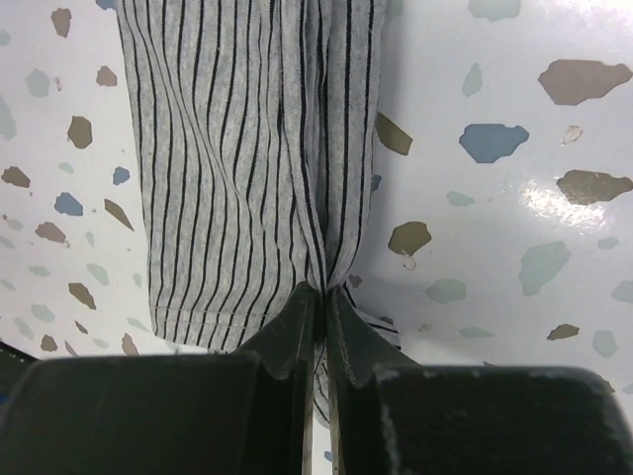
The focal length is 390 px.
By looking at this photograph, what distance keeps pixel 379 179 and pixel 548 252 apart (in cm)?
6.0

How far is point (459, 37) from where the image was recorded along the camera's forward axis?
10.8 cm

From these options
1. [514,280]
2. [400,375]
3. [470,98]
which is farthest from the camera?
[514,280]

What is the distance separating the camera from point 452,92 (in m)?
0.115

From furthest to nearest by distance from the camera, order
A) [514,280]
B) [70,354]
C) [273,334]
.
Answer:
[70,354] > [514,280] > [273,334]

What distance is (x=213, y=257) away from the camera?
162 millimetres

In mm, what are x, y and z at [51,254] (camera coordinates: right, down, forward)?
(-149, 6, 210)

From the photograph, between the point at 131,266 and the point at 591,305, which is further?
the point at 131,266

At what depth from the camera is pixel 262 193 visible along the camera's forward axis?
0.142 meters

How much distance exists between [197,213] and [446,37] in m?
0.109

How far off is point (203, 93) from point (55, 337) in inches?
8.14

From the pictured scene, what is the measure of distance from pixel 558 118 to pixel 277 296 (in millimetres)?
114

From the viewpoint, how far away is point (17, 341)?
0.266m

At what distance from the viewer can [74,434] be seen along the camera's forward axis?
3.0cm

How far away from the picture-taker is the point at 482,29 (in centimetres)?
10.5

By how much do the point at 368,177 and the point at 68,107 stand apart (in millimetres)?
132

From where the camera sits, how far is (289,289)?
15.6 centimetres

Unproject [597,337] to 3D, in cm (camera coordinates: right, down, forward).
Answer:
(9.5, 3.3, 13.4)

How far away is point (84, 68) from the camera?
5.96 inches

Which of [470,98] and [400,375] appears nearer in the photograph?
[400,375]

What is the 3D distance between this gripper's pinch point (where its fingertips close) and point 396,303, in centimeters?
3.0

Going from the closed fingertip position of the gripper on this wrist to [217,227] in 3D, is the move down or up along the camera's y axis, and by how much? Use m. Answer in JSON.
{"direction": "up", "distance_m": 0.025}

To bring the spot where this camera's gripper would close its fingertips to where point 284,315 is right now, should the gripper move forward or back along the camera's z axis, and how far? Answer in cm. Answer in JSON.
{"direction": "back", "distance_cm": 4.2}

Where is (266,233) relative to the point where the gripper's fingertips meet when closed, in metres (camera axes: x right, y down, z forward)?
(-0.021, -0.022, -0.001)

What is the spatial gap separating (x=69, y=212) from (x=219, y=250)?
0.090m

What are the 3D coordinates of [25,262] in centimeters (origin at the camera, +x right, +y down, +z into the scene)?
(-17.3, 1.1, 22.2)

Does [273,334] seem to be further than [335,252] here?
No
